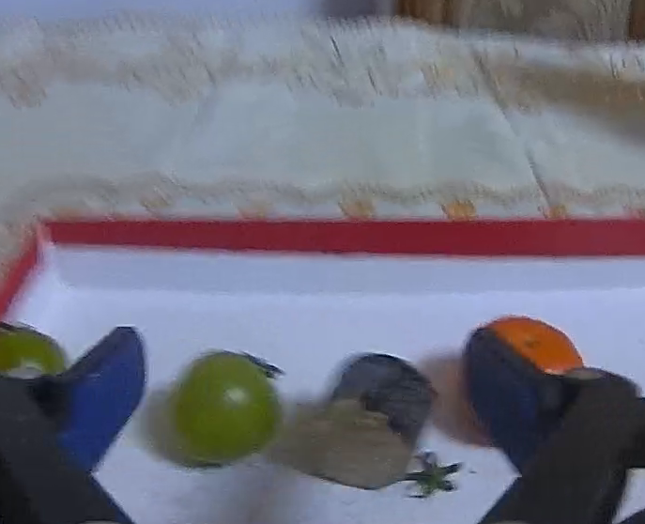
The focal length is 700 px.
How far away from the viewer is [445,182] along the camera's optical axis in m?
0.38

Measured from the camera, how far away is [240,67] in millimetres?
525

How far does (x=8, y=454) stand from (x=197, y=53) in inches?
20.32

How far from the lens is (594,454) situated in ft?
0.27

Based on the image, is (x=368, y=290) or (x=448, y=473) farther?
(x=368, y=290)

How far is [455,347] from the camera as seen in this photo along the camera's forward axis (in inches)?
10.59

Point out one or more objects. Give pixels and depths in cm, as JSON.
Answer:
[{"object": "red tray", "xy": [374, 234], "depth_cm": 28.7}]

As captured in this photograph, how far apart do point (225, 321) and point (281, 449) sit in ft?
0.23

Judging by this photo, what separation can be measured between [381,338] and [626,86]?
37.0 cm

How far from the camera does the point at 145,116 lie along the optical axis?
1.469ft

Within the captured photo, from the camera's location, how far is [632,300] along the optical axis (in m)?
0.29

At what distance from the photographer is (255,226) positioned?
285mm

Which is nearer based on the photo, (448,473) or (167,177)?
(448,473)

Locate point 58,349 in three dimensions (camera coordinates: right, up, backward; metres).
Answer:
(-0.090, -0.032, -0.227)

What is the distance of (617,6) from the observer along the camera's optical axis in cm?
87.1

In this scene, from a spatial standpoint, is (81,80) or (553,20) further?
(553,20)

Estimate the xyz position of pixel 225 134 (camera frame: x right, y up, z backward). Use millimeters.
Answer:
(-60, 79, -428)

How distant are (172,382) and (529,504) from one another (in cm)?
19.7
